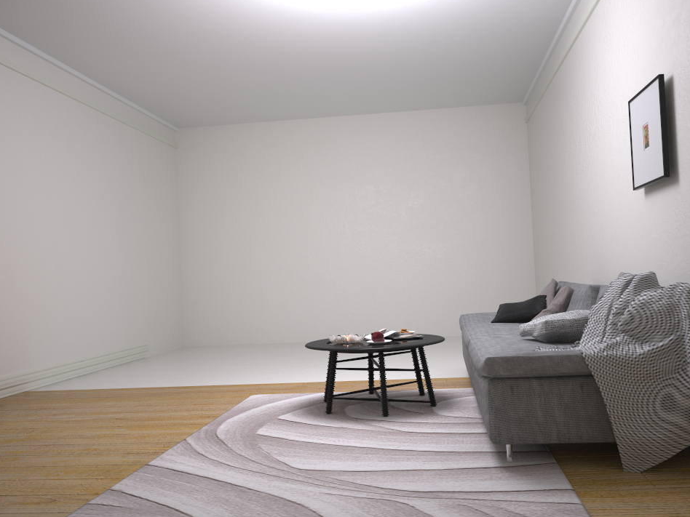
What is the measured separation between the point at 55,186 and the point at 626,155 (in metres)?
5.27

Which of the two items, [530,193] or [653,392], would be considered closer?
[653,392]

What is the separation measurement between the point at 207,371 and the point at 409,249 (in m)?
3.60

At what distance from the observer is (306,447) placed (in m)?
3.32

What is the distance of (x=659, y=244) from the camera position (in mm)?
3843

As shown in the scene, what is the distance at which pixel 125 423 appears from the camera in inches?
166

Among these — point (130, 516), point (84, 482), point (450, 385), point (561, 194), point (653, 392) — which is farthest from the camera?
point (561, 194)

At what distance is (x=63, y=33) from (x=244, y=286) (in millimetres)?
4398

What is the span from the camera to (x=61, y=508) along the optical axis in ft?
8.63

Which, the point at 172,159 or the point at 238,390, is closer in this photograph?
the point at 238,390

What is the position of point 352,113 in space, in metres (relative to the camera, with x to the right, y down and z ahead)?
(0.11, -2.06, 9.13)

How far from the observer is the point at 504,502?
93.2 inches

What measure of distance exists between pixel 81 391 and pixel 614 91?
4.98 m

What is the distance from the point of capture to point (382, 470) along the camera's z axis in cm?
284

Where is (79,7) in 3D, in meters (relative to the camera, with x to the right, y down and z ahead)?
(-2.18, -2.06, 5.40)

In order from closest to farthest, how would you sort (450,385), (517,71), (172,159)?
(450,385) → (517,71) → (172,159)

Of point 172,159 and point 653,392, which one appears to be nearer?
point 653,392

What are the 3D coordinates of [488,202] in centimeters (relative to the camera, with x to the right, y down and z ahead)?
(200, -78, 895)

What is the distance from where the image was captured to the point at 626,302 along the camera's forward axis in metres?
2.94

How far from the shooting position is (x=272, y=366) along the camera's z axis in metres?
6.79

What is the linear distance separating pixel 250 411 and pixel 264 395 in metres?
0.58

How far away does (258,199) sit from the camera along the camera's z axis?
9.42 metres

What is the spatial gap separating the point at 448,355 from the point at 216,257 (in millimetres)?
4121
